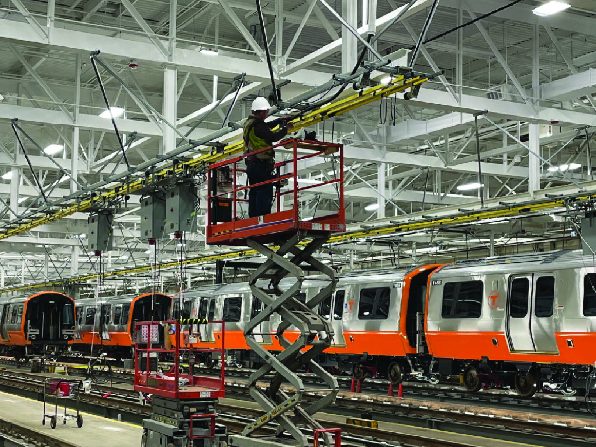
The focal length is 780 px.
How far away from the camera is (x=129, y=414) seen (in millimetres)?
16031

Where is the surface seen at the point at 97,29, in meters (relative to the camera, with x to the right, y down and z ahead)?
(-4.80, -4.65, 18.66)

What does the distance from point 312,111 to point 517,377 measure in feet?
26.0

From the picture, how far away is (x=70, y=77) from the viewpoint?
22530mm

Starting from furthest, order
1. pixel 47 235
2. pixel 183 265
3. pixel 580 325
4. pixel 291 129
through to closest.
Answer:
pixel 47 235 → pixel 183 265 → pixel 580 325 → pixel 291 129

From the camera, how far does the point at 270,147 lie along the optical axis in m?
9.37

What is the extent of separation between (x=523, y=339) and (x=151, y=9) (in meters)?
11.3

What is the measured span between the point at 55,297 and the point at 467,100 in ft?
70.9

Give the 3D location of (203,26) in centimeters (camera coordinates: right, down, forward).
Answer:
(-241, -500, 1978)

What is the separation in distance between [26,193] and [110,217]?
749 centimetres

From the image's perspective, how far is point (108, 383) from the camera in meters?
25.2

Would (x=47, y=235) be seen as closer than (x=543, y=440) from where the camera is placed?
No

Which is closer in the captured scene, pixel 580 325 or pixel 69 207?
pixel 580 325

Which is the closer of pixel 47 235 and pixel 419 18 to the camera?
pixel 419 18

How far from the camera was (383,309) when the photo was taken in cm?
1897

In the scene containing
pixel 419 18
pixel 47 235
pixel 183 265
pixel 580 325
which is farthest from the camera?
pixel 47 235

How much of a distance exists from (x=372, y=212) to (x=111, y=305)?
476 inches

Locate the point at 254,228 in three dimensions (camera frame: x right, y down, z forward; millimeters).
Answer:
(-541, 63, 9601)

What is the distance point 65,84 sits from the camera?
22.6 meters

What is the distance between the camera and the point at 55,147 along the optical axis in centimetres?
2250

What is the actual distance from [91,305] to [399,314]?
22.1 meters

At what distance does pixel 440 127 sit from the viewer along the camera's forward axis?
1889cm

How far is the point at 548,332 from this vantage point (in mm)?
15196
